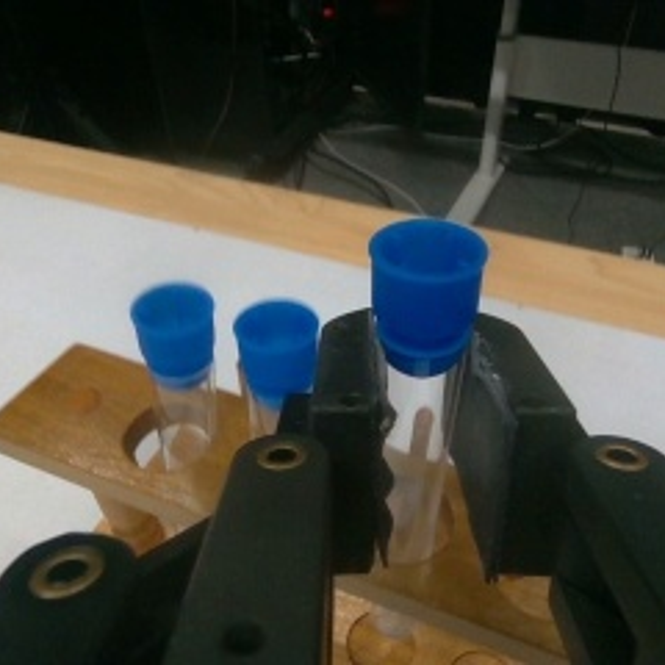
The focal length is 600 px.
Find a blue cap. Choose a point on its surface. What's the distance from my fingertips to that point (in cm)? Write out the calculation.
Where the fingertips would meet: at (403, 378), depth ≈ 11.2 cm
Blue cap: at (428, 253), depth ≈ 7.6 cm
Ahead = object depth - fingertip depth = 7.6 - 11.2 = -3.6 cm
Right of the fingertips ≈ 0.0 cm
Down from the fingertips ≈ -1.8 cm
Distance = √(ahead² + right² + down²) = √((-3.6)² + 0.0² + (-1.8)²) = 4.0 cm
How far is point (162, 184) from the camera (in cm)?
46.0
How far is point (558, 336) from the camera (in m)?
0.301
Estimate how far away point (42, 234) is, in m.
0.372
